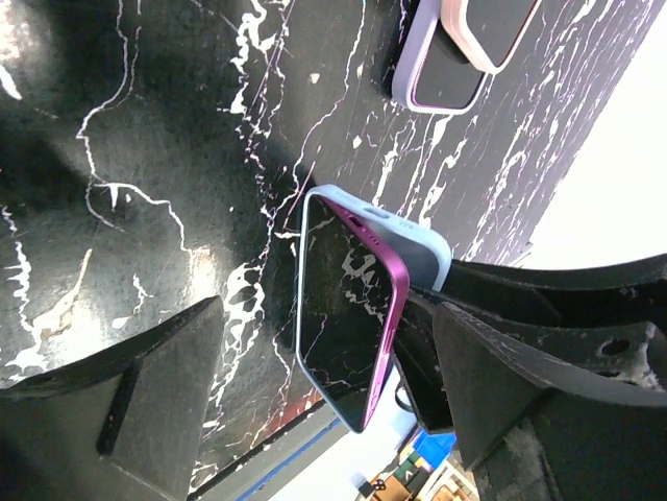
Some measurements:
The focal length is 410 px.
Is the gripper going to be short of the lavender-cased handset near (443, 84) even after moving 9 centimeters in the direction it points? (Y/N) Y
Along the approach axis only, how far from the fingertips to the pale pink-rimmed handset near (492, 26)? approx. 119 millimeters
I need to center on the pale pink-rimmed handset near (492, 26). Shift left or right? right
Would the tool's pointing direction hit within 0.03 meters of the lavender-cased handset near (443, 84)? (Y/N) N
